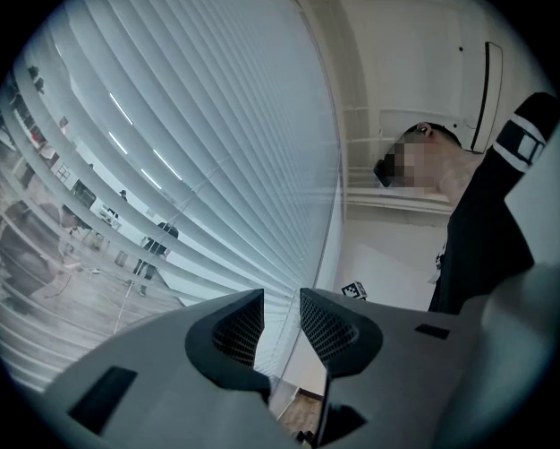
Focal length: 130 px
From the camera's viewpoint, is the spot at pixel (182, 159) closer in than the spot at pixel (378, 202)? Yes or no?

yes

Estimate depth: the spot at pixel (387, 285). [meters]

1.25 meters.

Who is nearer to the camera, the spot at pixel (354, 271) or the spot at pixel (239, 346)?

That's the spot at pixel (239, 346).

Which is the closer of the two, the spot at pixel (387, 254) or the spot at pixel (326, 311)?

The spot at pixel (326, 311).

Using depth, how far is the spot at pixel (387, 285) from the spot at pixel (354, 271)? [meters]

They're about 0.44 meters apart.

